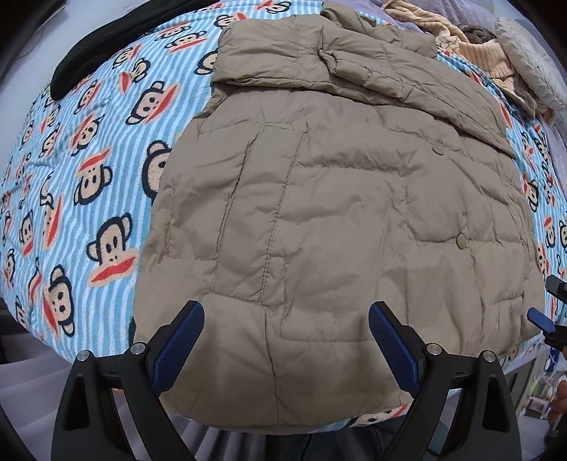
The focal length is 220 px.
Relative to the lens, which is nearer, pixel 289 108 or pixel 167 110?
pixel 289 108

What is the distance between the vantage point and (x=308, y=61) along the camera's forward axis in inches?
7.64

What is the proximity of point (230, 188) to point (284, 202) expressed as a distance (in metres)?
0.04

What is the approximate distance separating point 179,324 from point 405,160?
20.3 cm

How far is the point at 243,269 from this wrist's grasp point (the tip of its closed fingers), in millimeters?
38

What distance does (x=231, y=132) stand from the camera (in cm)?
17.7

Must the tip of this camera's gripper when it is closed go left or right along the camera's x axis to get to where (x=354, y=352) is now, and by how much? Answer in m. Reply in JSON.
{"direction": "right", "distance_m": 0.048}

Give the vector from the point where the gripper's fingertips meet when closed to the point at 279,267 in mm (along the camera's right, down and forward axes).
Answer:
(-4, -17, 16)

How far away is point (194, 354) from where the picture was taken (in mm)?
132

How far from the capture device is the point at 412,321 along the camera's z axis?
0.453ft

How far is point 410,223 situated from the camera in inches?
6.07

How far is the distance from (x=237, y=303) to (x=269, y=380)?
0.195 ft

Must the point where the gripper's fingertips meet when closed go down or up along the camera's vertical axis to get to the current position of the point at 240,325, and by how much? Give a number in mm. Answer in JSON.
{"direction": "down", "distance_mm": 22}

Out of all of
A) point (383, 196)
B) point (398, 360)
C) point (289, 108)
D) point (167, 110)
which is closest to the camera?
point (398, 360)

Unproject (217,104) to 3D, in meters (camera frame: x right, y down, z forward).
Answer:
(-0.074, -0.149, 0.193)

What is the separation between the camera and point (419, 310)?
140 mm

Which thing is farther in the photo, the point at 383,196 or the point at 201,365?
the point at 383,196

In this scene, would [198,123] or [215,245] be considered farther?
[198,123]

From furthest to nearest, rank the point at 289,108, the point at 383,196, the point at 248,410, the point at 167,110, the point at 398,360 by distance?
1. the point at 167,110
2. the point at 289,108
3. the point at 383,196
4. the point at 248,410
5. the point at 398,360

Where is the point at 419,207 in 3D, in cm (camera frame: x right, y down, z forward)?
(11.1, -2.9, 15.6)

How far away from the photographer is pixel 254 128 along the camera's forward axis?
0.579 ft

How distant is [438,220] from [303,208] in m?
0.12

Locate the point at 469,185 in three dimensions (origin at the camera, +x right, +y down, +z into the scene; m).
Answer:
(0.205, -0.064, 0.174)

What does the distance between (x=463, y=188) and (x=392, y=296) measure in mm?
152

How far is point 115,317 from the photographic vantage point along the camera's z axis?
14.9 cm

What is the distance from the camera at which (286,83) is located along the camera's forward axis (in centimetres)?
18.6

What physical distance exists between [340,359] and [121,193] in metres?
0.26
